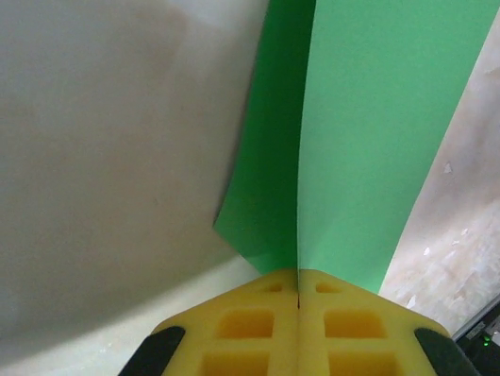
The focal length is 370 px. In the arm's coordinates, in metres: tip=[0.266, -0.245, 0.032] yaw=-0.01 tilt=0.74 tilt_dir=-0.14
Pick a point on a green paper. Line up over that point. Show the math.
Green paper: pixel (257, 217)
Going straight down, the gripper lands at: (262, 254)
Gap right in the picture ≈ 0.000 m
Gap up in the picture ≈ 0.013 m
Picture right, in the arm's axes = (cos(yaw), sin(yaw)) = (cos(-0.01), sin(-0.01)) = (1.000, -0.010)
Picture up, in the arm's axes = (-sin(yaw), cos(yaw)) = (0.010, 1.000)
Move = gap right × picture right + gap up × picture up = 0.000 × (1.000, -0.010) + 0.013 × (0.010, 1.000) = (0.000, 0.013) m
Goal = tip + move = (0.266, -0.245) + (0.000, 0.013) = (0.266, -0.232) m
Length of the move = √(0.000² + 0.013²) = 0.013 m
Lined up before the move (within 0.02 m)? 0.013 < 0.02, so yes
